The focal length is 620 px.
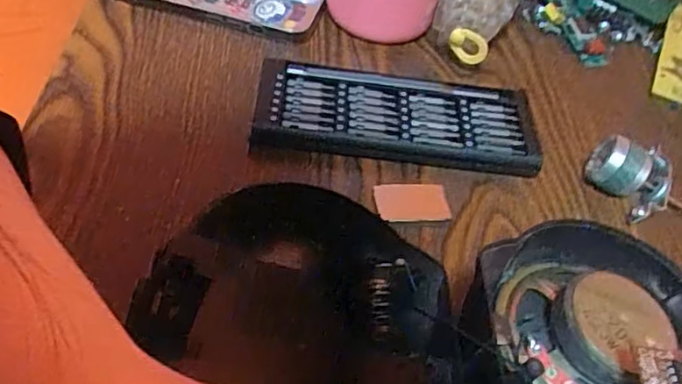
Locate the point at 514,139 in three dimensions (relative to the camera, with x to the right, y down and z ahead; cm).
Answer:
(9.2, -2.8, 33.0)

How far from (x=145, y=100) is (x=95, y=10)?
9.3cm

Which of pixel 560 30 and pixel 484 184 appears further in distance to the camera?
pixel 560 30

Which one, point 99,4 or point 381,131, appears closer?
point 381,131

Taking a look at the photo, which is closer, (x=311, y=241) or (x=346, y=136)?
(x=311, y=241)

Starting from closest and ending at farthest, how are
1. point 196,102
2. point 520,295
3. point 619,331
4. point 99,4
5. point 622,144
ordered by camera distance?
point 619,331
point 520,295
point 622,144
point 196,102
point 99,4

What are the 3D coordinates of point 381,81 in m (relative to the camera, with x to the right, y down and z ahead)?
(0.022, -0.060, 0.340)

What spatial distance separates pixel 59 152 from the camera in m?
0.322

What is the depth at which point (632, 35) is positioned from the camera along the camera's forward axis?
1.373ft

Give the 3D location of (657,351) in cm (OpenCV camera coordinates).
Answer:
(9.7, 4.9, 19.1)

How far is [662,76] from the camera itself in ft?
1.307

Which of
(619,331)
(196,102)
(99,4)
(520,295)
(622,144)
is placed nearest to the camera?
(619,331)

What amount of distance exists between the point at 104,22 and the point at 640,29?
0.352 metres

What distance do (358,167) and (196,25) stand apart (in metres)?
0.145

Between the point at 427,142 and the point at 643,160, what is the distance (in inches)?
4.21

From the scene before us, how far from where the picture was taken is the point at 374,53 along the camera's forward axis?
39.0 cm

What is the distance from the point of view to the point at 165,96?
0.350 m

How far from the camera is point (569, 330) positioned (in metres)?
0.213

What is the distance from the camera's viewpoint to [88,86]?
34.8 cm

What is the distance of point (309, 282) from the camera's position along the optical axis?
24.1cm

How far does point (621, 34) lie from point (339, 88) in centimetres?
21.1

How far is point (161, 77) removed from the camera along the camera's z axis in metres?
0.357
